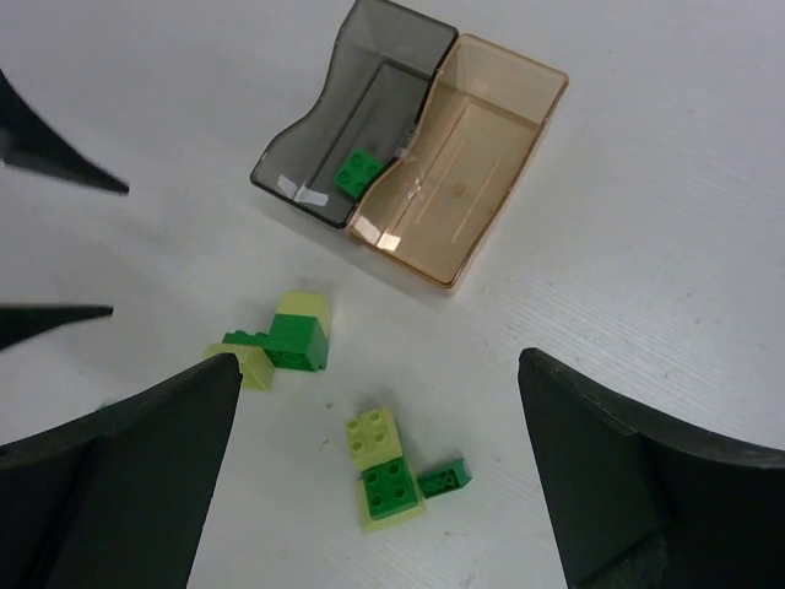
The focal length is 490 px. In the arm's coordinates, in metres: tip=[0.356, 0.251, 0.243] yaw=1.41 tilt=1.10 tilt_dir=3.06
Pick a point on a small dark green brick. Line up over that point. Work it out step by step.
Small dark green brick: pixel (442, 479)
Where the gripper would land: (433, 386)
Gap right in the image: about 0.005 m
Gap up in the image: about -0.064 m
Image right, in the arm's axes = (cos(yaw), sin(yaw)) = (cos(1.41), sin(1.41)) = (0.160, 0.987)
Image up, in the arm's axes = (-sin(yaw), cos(yaw)) = (-0.987, 0.160)
Move = gap right * image right + gap up * image up = 0.005 * (0.160, 0.987) + (-0.064) * (-0.987, 0.160) = (0.064, -0.005) m
Target = tip + move = (0.356, 0.251) + (0.064, -0.005) = (0.420, 0.246) m
Length of the move = sqrt(0.064^2 + (-0.005)^2) = 0.064 m
Already lined up (within 0.02 m)? 0.064 >= 0.02, so no
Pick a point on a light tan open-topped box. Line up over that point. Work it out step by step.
Light tan open-topped box: pixel (460, 184)
Where the gripper would land: (433, 386)
Gap right in the image: about 0.026 m
Gap up in the image: about 0.152 m
Image right, in the arm's axes = (cos(yaw), sin(yaw)) = (cos(1.41), sin(1.41)) = (0.160, 0.987)
Image up, in the arm's axes = (-sin(yaw), cos(yaw)) = (-0.987, 0.160)
Move = gap right * image right + gap up * image up = 0.026 * (0.160, 0.987) + 0.152 * (-0.987, 0.160) = (-0.146, 0.050) m
Target = tip + move = (0.356, 0.251) + (-0.146, 0.050) = (0.210, 0.301) m
Length of the move = sqrt((-0.146)^2 + 0.050^2) = 0.154 m
Already lined up (within 0.02 m)? 0.154 >= 0.02, so no
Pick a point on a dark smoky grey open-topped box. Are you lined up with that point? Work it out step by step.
Dark smoky grey open-topped box: pixel (313, 123)
Where the gripper would land: (433, 386)
Gap right in the image: about -0.081 m
Gap up in the image: about 0.195 m
Image right, in the arm's axes = (cos(yaw), sin(yaw)) = (cos(1.41), sin(1.41)) = (0.160, 0.987)
Image up, in the arm's axes = (-sin(yaw), cos(yaw)) = (-0.987, 0.160)
Move = gap right * image right + gap up * image up = -0.081 * (0.160, 0.987) + 0.195 * (-0.987, 0.160) = (-0.205, -0.049) m
Target = tip + move = (0.356, 0.251) + (-0.205, -0.049) = (0.151, 0.202) m
Length of the move = sqrt((-0.205)^2 + (-0.049)^2) = 0.211 m
Lined up (within 0.02 m)? 0.211 >= 0.02, so no
